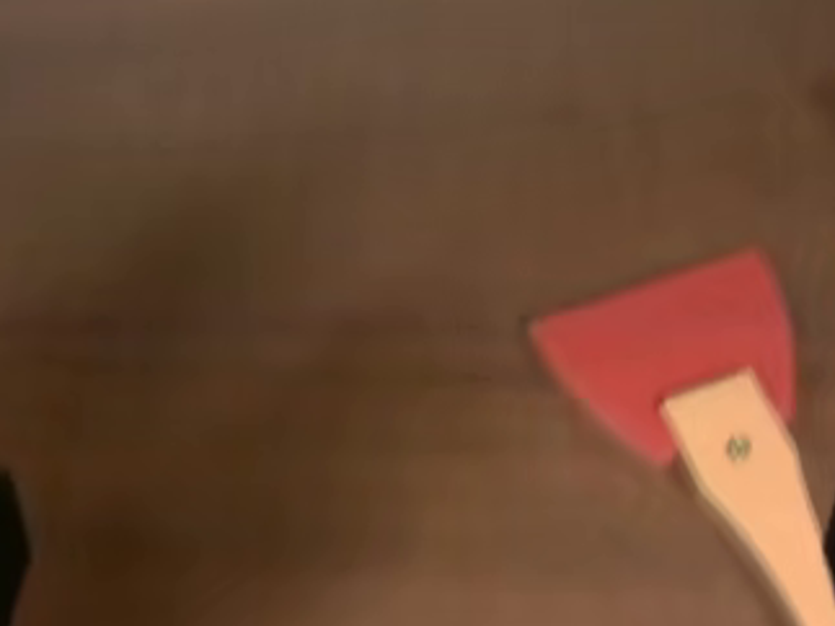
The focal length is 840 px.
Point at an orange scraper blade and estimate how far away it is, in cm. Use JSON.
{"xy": [691, 329], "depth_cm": 31.6}
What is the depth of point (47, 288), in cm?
40.3
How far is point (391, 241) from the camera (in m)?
0.38
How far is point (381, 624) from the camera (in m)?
0.28
